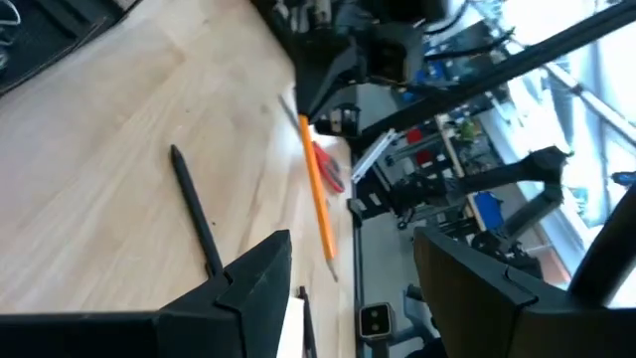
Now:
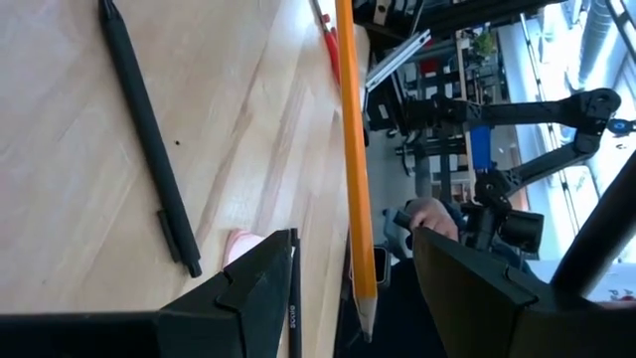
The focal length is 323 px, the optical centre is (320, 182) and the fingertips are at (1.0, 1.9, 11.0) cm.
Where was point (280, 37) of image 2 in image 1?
[275, 155]
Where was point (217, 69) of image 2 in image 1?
[234, 178]
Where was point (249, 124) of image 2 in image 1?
[259, 210]
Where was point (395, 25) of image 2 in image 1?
[346, 130]
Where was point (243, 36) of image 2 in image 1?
[249, 157]
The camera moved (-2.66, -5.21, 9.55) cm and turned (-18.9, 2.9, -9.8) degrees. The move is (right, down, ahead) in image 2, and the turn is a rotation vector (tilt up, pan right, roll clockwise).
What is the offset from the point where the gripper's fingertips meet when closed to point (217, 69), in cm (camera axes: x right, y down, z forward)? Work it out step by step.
In image 1: (234, 178)
Lens distortion: small
With the camera's turn undone = (234, 178) rotated by (18.9, -2.9, 9.8) degrees = (221, 49)
Disparity in y = 49 − 69 = -20 px
Pixels from centre = 49 − 182 = -133 px
Depth = (focal length × move down − pixels from centre × move ahead) ÷ disparity = (323 × (-5.21) − (-133) × 9.55) ÷ (-20) = (-1682.83 − (-1270.15)) ÷ (-20) = -412.68 ÷ (-20) = 20.6 cm
Right of the camera = (x − centre x) × depth ÷ focal length = (217 − 320) × 20.6 ÷ 323 = -6.6 cm
Down from the camera = (y − centre y) × depth ÷ focal length = (69 − 182) × 20.6 ÷ 323 = -7.2 cm
From the fingertips = (right, down, depth) − fingertips = (-6.6, -7.2, 20.6) − (1.0, 1.9, 11.0) = (-7.6, -9.1, 9.6) cm
Between the fingers? no
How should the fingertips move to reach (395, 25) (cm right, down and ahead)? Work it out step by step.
In image 1: (346, 130)
Lens distortion: small
With the camera's turn undone = (346, 130) rotated by (18.9, -2.9, 9.8) degrees = (351, 16)
Disparity in x = 351 − 395 = -44 px
Pixels from centre = 351 − 320 = 31 px
Depth = (focal length × move right − pixels from centre × move ahead) ÷ disparity = (323 × (-2.66) − 31 × 9.55) ÷ (-44) = (-859.18 − 296.05) ÷ (-44) = -1155.23 ÷ (-44) = 26.3 cm
Right of the camera = (x − centre x) × depth ÷ focal length = (395 − 320) × 26.3 ÷ 323 = 6.1 cm
Down from the camera = (y − centre y) × depth ÷ focal length = (25 − 182) × 26.3 ÷ 323 = -12.8 cm
From the fingertips = (right, down, depth) − fingertips = (6.1, -12.8, 26.3) − (1.0, 1.9, 11.0) = (5.1, -14.7, 15.3) cm
Between the fingers? no
